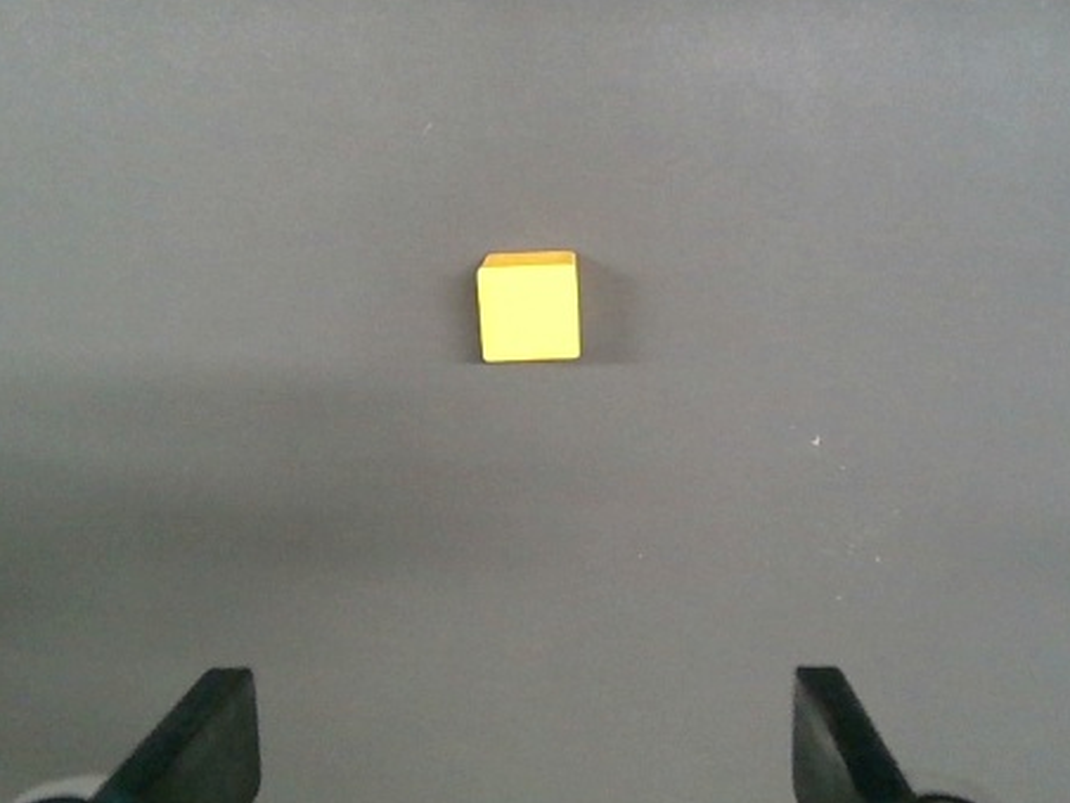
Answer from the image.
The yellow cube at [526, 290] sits 47.0 cm from the camera.
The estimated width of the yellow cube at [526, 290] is 5.1 cm.
